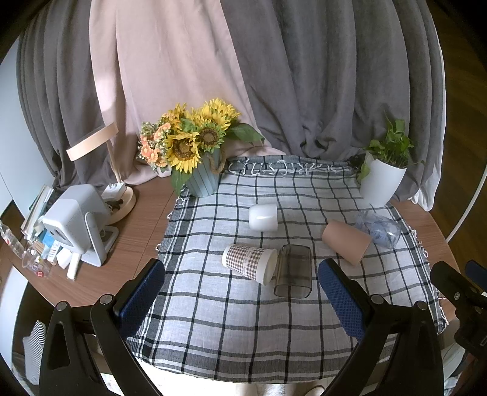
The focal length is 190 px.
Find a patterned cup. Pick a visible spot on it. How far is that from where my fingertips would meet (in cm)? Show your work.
Where the fingertips would meet: at (240, 255), depth ≈ 13.1 cm
Patterned cup: at (256, 263), depth ≈ 32.2 cm
Forward = object depth − fingertip depth = 32.2 − 13.1 = 19.1 cm
Right of the fingertips ≈ 2.7 cm
Down from the fingertips ≈ 6.5 cm
Distance = √(forward² + right² + down²) = √(19.1² + 2.7² + 6.5²) = 20.4 cm
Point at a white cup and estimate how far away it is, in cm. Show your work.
Location: (262, 215)
Opposite edges: (248, 218), (276, 216)
Size in the image = √((276 − 248)² + (218 − 216)²) = 28 px
Actual size ≈ 6.4 cm
Distance = focal length × actual size ÷ size in the image = 190 × 6.4 ÷ 28 = 43.4 cm
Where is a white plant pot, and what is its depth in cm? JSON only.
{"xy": [381, 183], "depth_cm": 42.8}
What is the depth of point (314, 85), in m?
0.434
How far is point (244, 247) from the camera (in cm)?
36.2
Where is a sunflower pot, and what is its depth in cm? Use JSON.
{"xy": [201, 185], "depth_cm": 53.8}
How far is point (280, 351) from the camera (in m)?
0.247
